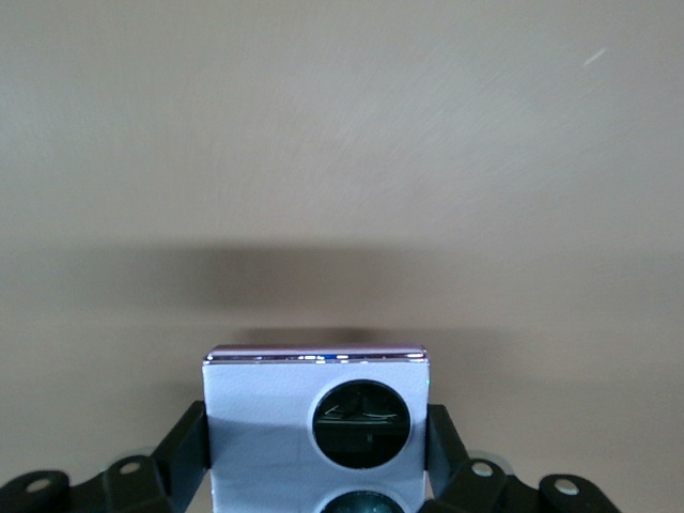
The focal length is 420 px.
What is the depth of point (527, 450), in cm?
20.2
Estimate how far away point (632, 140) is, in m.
0.181
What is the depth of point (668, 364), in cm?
19.6
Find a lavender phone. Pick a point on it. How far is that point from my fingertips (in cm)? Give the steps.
Where the fingertips would meet: at (319, 417), depth ≈ 16.4 cm
Lavender phone: at (317, 429), depth ≈ 13.6 cm
Ahead = object depth − fingertip depth = 13.6 − 16.4 = -2.8 cm
Right of the fingertips ≈ 0.1 cm
Down from the fingertips ≈ -0.7 cm
Total distance = √(ahead² + right² + down²) = √((-2.8)² + 0.1² + (-0.7)²) = 2.9 cm
